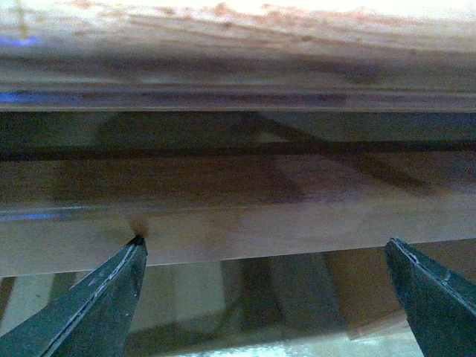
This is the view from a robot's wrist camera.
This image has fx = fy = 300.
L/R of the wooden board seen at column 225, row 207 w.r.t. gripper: left
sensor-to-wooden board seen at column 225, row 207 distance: 4 inches
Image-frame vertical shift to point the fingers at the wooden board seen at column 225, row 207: up
